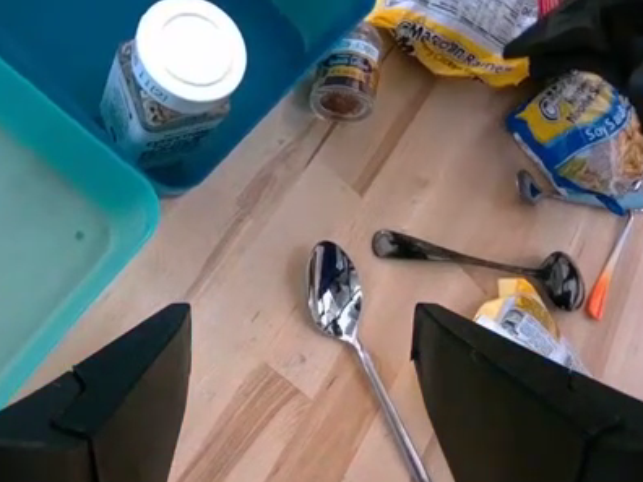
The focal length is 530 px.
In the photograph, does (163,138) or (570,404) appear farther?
(163,138)

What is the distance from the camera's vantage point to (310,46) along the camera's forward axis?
0.35 m

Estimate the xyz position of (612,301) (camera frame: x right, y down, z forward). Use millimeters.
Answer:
(240, 50, 467)

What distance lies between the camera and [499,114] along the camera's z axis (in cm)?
43.9

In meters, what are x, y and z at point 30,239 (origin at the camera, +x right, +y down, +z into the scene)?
(-0.151, -0.001, 0.257)

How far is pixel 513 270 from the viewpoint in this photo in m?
0.41

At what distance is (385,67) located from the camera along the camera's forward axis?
0.39m

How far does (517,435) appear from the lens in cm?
7.6

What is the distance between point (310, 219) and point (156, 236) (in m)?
0.10

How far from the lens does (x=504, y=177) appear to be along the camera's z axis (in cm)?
43.1

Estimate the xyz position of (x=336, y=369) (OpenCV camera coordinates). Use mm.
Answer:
(9, 80, 332)

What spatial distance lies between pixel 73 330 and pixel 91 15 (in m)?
0.18

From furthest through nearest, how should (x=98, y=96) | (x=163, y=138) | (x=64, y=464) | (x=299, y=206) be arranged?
(x=299, y=206) → (x=98, y=96) → (x=163, y=138) → (x=64, y=464)

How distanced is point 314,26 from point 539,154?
0.677 ft

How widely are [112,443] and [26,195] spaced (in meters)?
0.24

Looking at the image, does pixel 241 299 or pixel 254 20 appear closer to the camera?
pixel 241 299

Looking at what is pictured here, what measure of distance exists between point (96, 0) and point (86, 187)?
0.12m

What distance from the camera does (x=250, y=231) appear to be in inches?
12.52

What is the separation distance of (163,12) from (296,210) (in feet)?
0.53

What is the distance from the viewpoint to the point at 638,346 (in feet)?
1.55

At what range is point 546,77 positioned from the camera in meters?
0.45

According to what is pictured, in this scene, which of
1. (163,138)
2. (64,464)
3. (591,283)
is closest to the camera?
(64,464)

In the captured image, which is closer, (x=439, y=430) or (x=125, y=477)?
(x=125, y=477)
